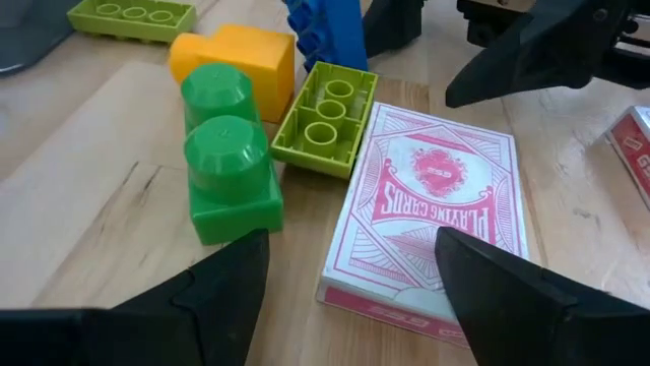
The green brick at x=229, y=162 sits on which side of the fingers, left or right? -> Left.
